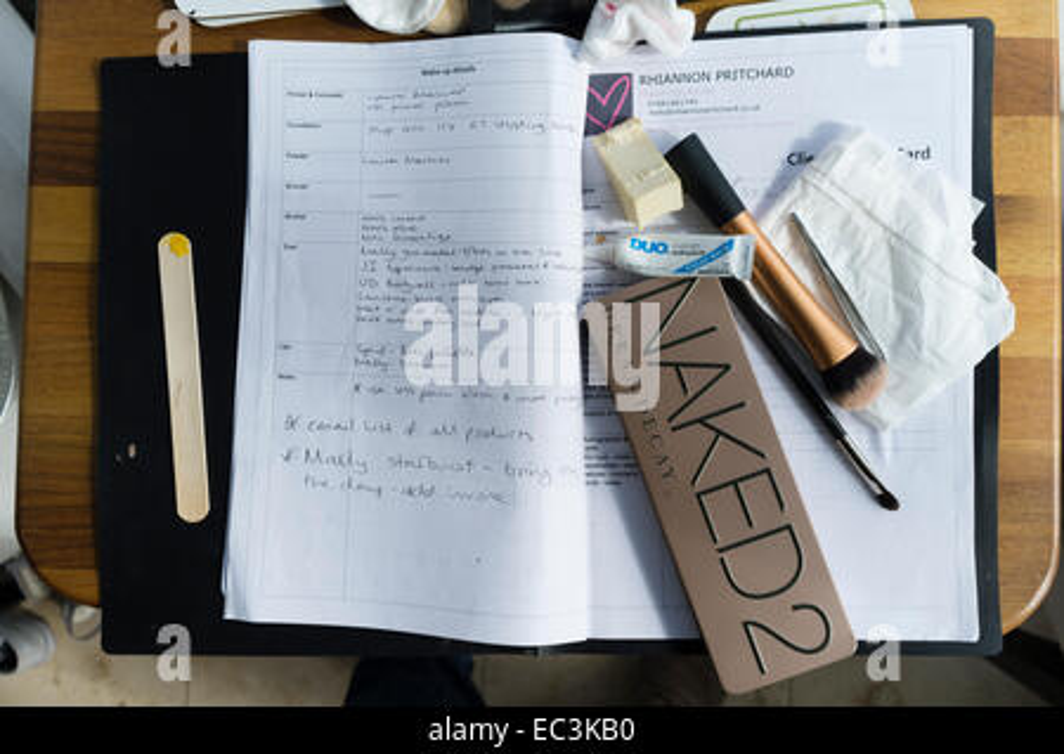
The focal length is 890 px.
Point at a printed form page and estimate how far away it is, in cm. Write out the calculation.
Location: (760, 159)
Edges: (779, 36), (864, 637)
Apparent span = √((864 − 779)² + (637 − 36)²) = 607 px
Real span ≈ 30.1 cm
Distance = focal length × real span / apparent span = 890 × 30.1 / 607 = 44.1 cm
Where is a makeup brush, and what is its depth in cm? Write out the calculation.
Location: (783, 284)
Edges: (677, 145), (871, 400)
Apparent span = √((871 − 677)² + (400 − 145)²) = 320 px
Real span ≈ 15.6 cm
Distance = focal length × real span / apparent span = 890 × 15.6 / 320 = 43.4 cm
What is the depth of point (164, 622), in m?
0.453
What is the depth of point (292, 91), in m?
0.455
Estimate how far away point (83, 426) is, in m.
0.460
